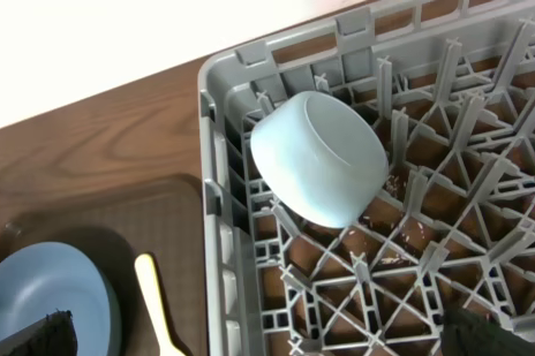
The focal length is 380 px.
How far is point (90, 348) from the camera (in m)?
0.395
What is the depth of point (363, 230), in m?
0.348
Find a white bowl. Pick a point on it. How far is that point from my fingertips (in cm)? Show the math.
Where the fingertips would meet: pixel (250, 342), depth ≈ 9.5 cm
White bowl: pixel (319, 157), depth ≈ 28.2 cm
Ahead = object depth - fingertip depth = 28.2 - 9.5 = 18.7 cm
Right of the fingertips ≈ 5.2 cm
Down from the fingertips ≈ -7.1 cm
Straight-line distance = sqrt(ahead^2 + right^2 + down^2) = sqrt(18.7^2 + 5.2^2 + (-7.1)^2) = 20.7 cm
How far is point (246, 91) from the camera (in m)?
0.393
